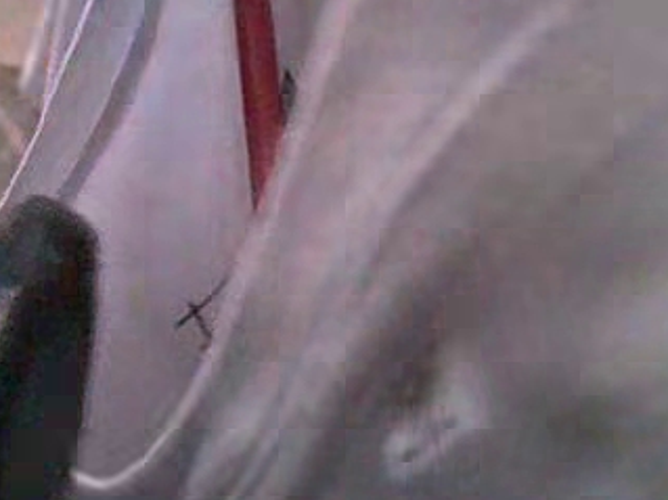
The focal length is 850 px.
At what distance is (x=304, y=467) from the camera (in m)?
0.082

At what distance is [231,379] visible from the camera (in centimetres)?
8.3

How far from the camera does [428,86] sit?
6.9cm

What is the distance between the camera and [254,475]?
0.279 ft

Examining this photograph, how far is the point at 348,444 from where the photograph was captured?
0.080 meters
